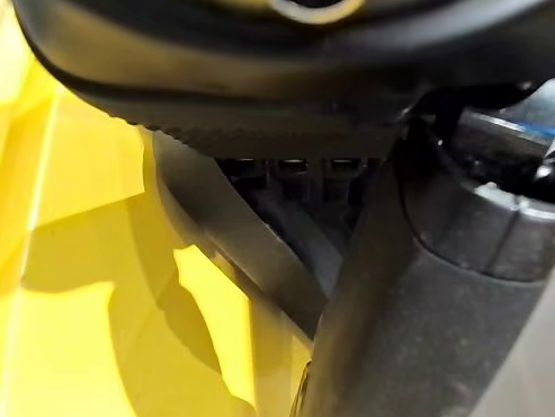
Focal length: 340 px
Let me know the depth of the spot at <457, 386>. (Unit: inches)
2
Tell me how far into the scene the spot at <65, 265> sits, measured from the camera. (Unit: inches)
4
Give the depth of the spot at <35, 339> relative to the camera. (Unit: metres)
0.09
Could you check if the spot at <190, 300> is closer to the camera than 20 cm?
Yes.
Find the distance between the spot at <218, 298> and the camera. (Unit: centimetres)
14
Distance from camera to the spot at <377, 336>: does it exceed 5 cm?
Yes.
